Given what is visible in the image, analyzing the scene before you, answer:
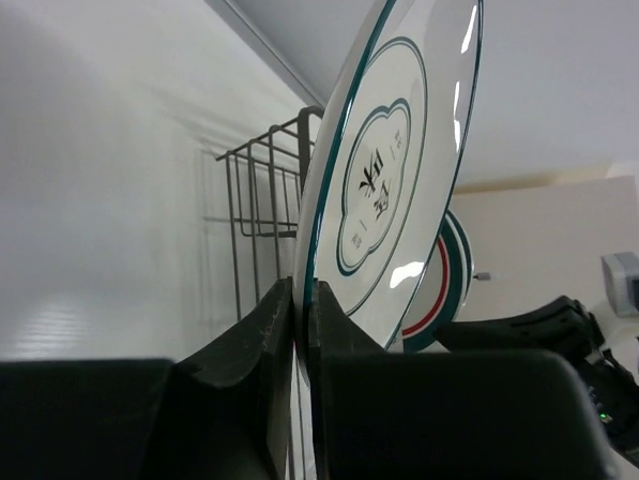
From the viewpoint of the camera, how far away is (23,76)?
23.9cm

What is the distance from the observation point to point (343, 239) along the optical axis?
182 millimetres

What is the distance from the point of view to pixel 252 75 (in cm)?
46.9

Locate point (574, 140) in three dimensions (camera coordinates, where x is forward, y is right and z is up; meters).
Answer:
(0.853, 0.524, 0.204)

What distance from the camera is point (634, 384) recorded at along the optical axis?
32.9 centimetres

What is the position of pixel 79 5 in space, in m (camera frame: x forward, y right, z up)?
(0.277, -0.160, 0.156)

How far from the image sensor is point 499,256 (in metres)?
1.14

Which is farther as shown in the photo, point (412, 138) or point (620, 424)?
point (620, 424)

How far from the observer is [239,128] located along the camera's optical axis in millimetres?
437

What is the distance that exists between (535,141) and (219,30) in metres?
0.71

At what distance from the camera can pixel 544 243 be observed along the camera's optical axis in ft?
3.58

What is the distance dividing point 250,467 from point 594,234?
1.20 m

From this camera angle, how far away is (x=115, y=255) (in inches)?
11.29

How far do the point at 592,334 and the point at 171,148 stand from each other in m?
0.37

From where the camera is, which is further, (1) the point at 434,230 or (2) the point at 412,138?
(1) the point at 434,230

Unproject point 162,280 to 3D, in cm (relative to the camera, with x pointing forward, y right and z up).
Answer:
(32.4, -12.2, -3.1)

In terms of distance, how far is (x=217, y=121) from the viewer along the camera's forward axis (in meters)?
0.41

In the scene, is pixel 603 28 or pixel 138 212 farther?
pixel 603 28

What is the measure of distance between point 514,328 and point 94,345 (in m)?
0.33

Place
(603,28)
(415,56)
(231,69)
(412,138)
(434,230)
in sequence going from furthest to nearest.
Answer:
1. (603,28)
2. (231,69)
3. (434,230)
4. (412,138)
5. (415,56)

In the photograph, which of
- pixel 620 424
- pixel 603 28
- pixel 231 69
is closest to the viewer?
pixel 620 424

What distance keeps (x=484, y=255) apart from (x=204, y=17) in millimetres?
975

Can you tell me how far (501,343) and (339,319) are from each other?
30.9 cm
